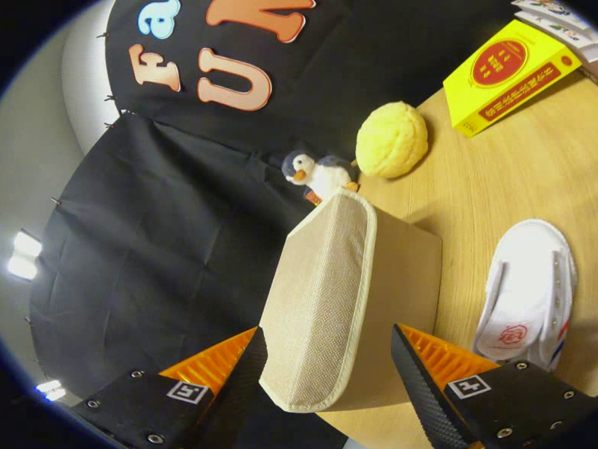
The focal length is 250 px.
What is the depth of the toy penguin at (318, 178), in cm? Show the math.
Actual size ≈ 19.6 cm
Edge pixels: (284, 173), (358, 185)
Size in the image = sqrt((358 - 284)^2 + (185 - 173)^2) = 75 px
Depth = focal length * actual size / size in the image = 250 * 19.6 / 75 = 65.3 cm
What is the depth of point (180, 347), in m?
0.830
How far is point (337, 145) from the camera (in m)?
0.876
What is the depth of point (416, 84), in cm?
51.2
